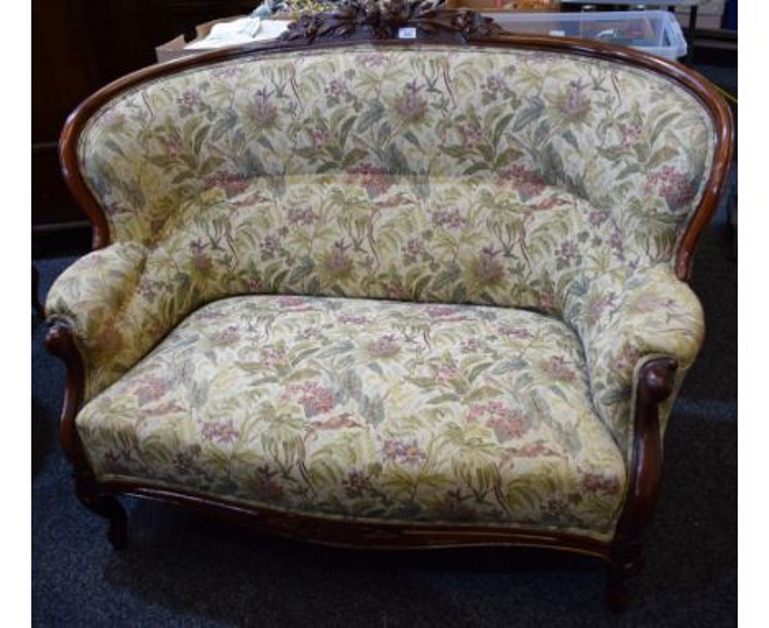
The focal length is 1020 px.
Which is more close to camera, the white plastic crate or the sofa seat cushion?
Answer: the sofa seat cushion
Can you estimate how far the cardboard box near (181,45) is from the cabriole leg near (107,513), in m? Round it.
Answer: 1.3 m
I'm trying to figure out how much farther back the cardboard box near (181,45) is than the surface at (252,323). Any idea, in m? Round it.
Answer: 0.5 m
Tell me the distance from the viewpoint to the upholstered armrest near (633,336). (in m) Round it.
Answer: 1.8 m
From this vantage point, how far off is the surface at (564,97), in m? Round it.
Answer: 2.1 m
